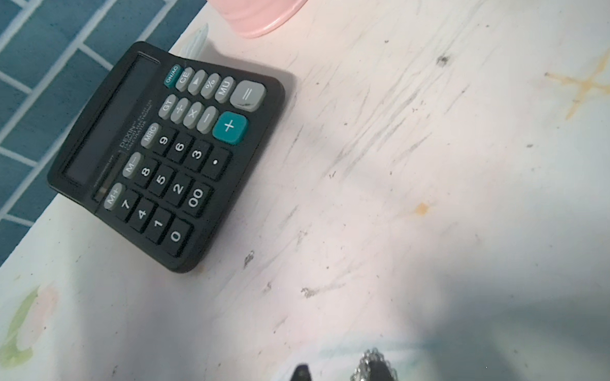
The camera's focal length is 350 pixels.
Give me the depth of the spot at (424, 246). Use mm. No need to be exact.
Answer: 136 mm
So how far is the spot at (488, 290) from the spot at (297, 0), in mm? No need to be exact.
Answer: 209 mm
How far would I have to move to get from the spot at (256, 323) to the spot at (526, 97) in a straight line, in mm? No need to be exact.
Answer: 150 mm
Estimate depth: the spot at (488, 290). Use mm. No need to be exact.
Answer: 117 mm
